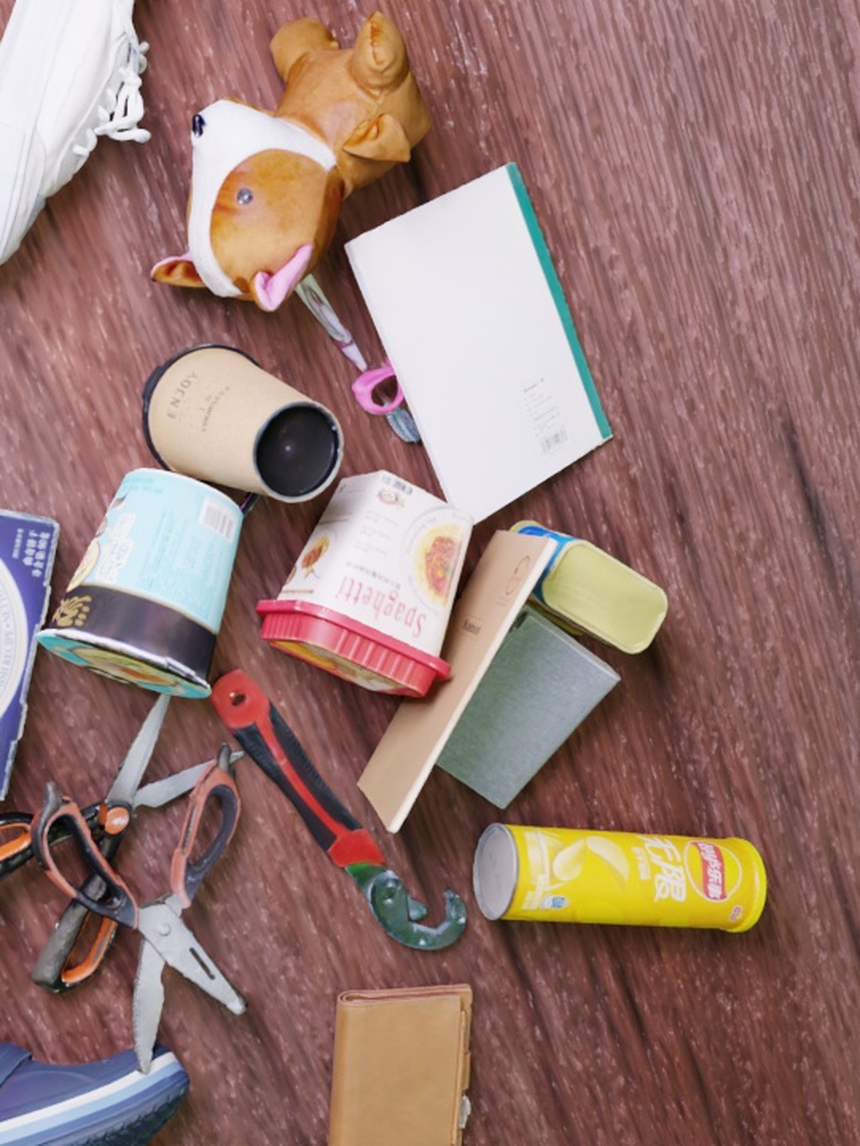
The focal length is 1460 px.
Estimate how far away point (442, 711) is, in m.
0.967
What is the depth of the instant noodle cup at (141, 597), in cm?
91.2
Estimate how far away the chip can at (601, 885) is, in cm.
108.8
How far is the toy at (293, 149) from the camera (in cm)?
88.5
